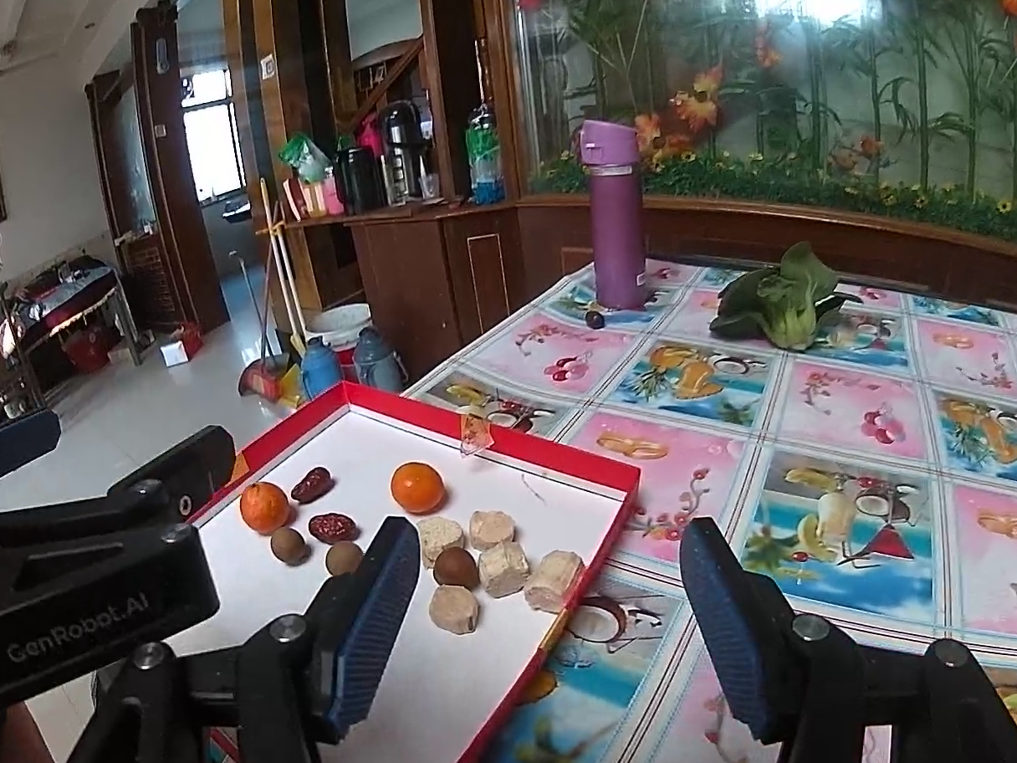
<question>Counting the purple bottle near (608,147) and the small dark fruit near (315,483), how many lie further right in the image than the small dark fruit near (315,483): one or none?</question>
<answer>one</answer>
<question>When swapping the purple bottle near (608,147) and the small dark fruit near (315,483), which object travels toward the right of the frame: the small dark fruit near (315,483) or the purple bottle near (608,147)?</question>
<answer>the small dark fruit</answer>
